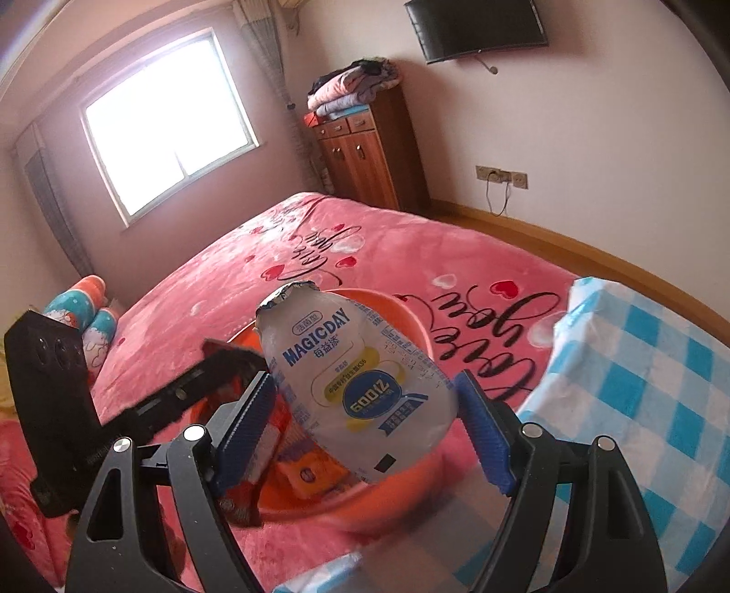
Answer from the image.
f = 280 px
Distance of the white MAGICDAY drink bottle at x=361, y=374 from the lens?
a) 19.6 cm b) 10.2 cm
b)
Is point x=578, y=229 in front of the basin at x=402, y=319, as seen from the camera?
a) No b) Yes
a)
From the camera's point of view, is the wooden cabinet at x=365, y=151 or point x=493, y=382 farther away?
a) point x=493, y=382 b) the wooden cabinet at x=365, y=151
b)
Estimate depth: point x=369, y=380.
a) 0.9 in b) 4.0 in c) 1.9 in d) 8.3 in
b)
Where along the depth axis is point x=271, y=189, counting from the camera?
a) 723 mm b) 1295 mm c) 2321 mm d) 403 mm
c)
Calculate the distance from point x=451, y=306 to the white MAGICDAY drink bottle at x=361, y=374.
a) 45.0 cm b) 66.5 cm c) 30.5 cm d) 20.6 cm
a)
